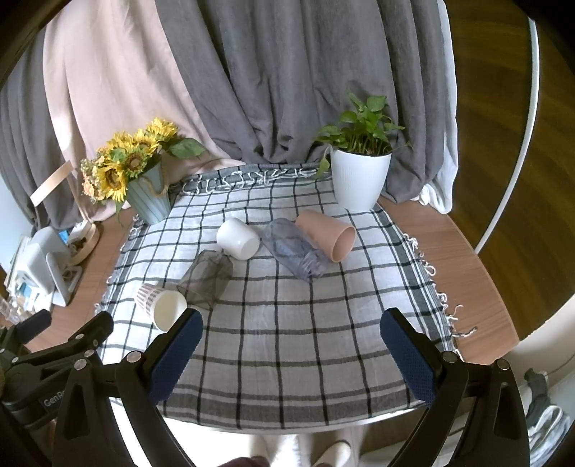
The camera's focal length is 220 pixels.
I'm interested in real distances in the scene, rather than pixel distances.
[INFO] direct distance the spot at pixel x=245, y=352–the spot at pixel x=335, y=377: 13.7 cm
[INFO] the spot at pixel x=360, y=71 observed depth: 36.9 cm
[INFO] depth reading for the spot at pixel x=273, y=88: 45.7 cm
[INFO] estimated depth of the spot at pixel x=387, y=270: 38.8 cm
